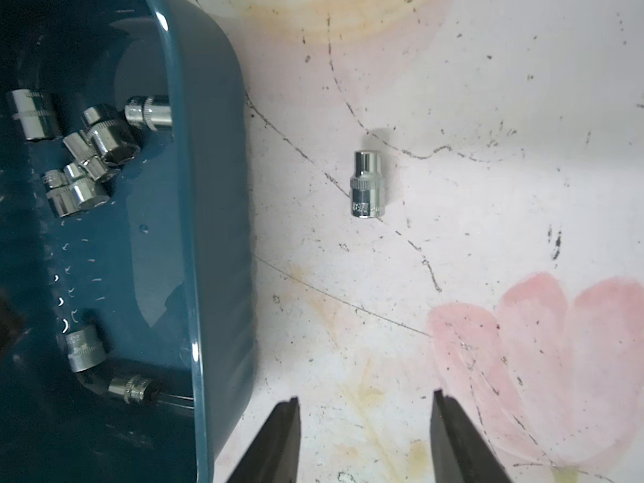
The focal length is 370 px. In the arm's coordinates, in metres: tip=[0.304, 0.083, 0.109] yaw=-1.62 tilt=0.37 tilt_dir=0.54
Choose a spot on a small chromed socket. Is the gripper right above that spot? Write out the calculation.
Small chromed socket: at (368, 182)
Where the gripper would land: (402, 286)
Gap right in the picture ~ -0.015 m
Gap up in the picture ~ 0.050 m
Picture right, in the arm's axes = (cos(yaw), sin(yaw)) = (cos(-1.62), sin(-1.62)) = (-0.049, -0.999)
Picture up, in the arm's axes = (-sin(yaw), cos(yaw)) = (0.999, -0.049)
Move = gap right * picture right + gap up * picture up = -0.015 * (-0.049, -0.999) + 0.050 * (0.999, -0.049) = (0.051, 0.013) m
New position = tip + move = (0.304, 0.083) + (0.051, 0.013) = (0.355, 0.096) m
Length of the move = sqrt(0.051**2 + 0.013**2) = 0.053 m
Lined up (within 0.02 m)? 0.053 >= 0.02, so no
